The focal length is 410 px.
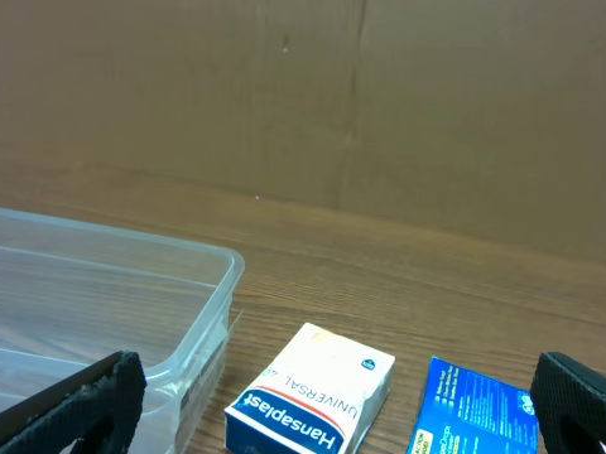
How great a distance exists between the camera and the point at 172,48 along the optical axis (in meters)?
0.598

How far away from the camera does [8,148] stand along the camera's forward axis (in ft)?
2.460

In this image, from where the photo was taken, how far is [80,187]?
0.630 meters

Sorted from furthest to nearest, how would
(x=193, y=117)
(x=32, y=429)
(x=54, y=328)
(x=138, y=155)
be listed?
(x=138, y=155)
(x=193, y=117)
(x=54, y=328)
(x=32, y=429)

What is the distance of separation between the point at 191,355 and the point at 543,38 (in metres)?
0.512

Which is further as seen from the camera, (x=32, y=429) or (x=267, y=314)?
(x=267, y=314)

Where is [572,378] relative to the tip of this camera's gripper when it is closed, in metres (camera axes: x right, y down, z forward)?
(0.045, -0.005, -0.020)

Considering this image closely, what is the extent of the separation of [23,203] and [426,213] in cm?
55.3

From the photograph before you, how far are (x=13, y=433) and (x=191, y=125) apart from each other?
2.046 ft

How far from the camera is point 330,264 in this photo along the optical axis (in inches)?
19.44

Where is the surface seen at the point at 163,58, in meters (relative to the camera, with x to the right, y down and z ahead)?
(-0.202, -0.246, 0.609)

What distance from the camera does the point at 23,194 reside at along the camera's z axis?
586mm

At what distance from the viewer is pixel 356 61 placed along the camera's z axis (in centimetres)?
53.1

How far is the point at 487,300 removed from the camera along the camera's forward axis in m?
0.451

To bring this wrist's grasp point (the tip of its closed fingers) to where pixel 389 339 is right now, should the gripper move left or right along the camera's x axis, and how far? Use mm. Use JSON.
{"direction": "right", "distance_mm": 75}

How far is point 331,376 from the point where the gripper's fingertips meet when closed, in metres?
0.200

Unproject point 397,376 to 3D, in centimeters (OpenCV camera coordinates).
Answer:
(8.0, 12.6, 34.1)

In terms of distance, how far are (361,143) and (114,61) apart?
394mm

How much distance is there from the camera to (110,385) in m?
0.087

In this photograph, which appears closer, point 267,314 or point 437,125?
point 267,314

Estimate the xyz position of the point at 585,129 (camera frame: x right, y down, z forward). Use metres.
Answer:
(0.358, -0.124, 0.491)

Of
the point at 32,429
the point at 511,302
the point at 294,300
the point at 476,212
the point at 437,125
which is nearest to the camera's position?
the point at 32,429

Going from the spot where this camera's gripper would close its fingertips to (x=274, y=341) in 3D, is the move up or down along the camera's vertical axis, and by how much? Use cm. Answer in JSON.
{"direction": "down", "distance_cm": 6.7}

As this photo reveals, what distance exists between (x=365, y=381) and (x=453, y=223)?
380mm

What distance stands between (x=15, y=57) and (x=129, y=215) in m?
0.364

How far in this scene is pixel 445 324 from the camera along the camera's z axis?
406 millimetres

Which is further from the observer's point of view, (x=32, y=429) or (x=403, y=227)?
(x=403, y=227)
